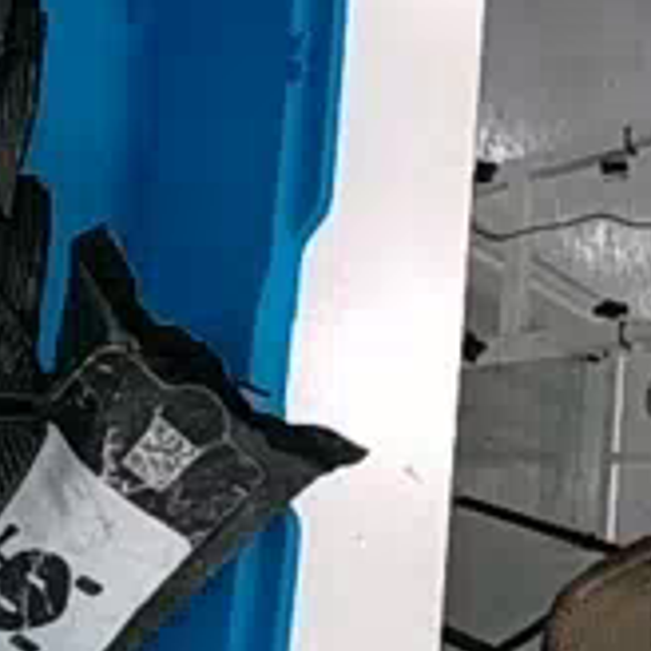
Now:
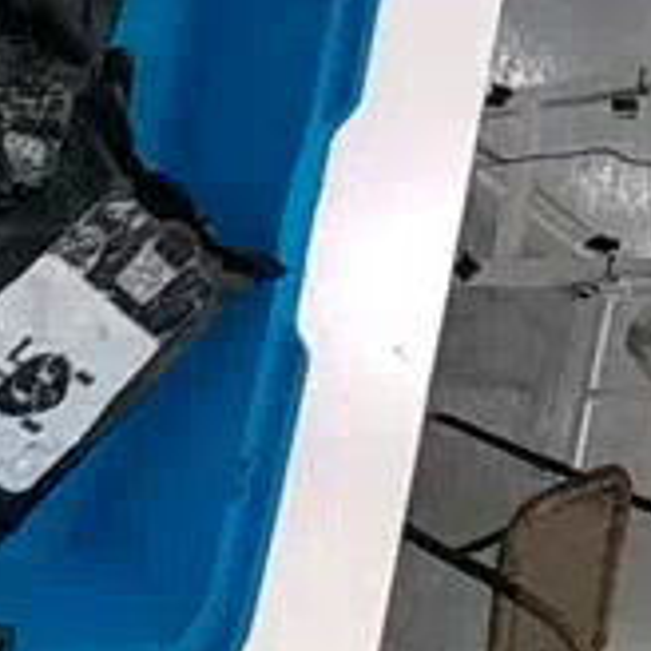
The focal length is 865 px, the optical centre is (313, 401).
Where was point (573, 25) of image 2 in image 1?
[548, 95]
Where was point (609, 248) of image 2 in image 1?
[618, 313]
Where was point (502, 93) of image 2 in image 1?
[487, 169]
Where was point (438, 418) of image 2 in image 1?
[460, 504]
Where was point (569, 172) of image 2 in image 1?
[564, 239]
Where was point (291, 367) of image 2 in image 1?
[279, 540]
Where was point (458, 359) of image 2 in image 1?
[473, 438]
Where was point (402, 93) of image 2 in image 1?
[382, 187]
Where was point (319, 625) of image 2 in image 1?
out of view
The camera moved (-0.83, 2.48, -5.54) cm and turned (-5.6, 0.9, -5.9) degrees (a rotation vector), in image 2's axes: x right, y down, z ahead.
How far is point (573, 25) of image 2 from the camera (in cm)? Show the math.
Match in image 1: (548, 95)
Lens distortion: small
Without the rotation = (548, 95) rotated by (5.6, -0.9, 5.9) degrees = (578, 24)
Disparity in x = 578 - 573 = 5 px, too small to triangulate
Depth: about 211.0 cm
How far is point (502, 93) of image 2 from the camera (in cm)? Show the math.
Match in image 1: (487, 169)
Lens distortion: small
Without the rotation = (487, 169) rotated by (5.6, -0.9, 5.9) degrees = (506, 96)
Disparity in x = 506 - 502 = 4 px, too small to triangulate
Depth: about 125.7 cm
